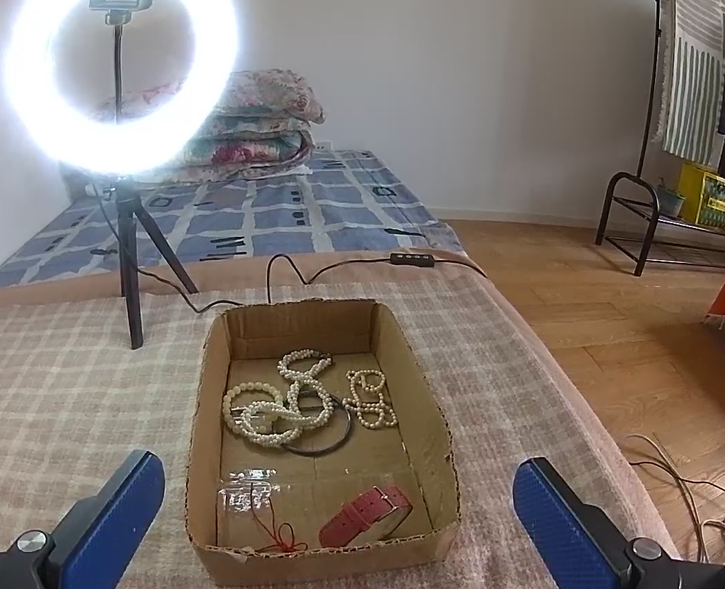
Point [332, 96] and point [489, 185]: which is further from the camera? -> Point [489, 185].
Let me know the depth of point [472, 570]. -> 0.243 m.
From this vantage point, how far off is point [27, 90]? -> Looks like 0.320 m.
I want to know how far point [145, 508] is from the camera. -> Estimated at 0.086 m.
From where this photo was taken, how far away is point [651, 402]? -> Roughly 0.870 m.
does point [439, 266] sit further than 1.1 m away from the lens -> no
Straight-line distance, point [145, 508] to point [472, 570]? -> About 0.248 m apart.
